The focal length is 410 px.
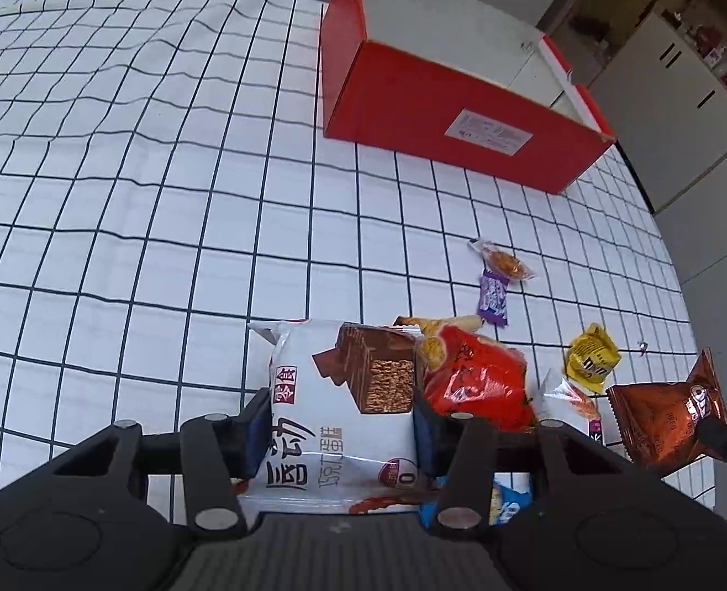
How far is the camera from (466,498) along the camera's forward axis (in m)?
0.066

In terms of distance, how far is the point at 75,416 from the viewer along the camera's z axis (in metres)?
0.186

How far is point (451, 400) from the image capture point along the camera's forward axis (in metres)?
0.209

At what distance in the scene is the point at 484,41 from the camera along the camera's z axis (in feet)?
1.457

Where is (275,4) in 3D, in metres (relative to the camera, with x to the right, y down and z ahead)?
(-0.107, -0.375, 0.426)

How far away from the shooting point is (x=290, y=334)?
0.137 m

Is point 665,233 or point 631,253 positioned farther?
point 665,233

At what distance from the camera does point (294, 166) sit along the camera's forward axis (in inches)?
12.50

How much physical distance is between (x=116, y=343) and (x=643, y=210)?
2.237 ft

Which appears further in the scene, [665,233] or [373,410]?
[665,233]

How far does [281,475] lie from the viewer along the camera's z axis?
115mm

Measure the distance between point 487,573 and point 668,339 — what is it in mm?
521

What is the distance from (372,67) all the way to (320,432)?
0.857 feet

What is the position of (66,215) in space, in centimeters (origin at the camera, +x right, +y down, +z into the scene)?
(-20.8, -5.8, 23.2)

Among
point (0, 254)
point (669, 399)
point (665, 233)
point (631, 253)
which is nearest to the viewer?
point (0, 254)

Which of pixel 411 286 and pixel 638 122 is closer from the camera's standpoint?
pixel 411 286

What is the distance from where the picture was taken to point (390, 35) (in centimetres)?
43.6

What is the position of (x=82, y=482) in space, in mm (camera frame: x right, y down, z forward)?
(-52, 35, 58)

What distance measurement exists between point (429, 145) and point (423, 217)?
0.073 metres

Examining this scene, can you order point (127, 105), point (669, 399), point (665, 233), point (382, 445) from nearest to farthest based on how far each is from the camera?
point (382, 445) < point (669, 399) < point (127, 105) < point (665, 233)

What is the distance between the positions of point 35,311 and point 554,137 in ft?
1.446

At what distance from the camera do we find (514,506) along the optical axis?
217 millimetres

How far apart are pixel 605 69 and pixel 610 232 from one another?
2386 mm
